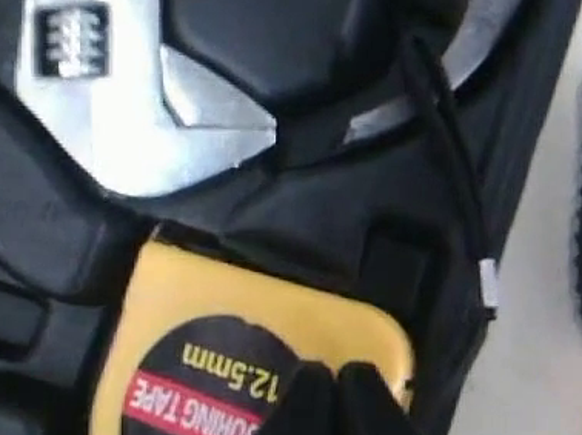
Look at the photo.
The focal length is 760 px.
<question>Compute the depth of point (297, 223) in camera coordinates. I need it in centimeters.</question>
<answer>~16.0 centimeters.</answer>
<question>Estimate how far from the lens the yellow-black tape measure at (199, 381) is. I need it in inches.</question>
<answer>~5.8 inches.</answer>
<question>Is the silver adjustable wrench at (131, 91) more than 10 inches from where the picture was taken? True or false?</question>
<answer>False.</answer>
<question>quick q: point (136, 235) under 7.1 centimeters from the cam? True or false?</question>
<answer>False.</answer>
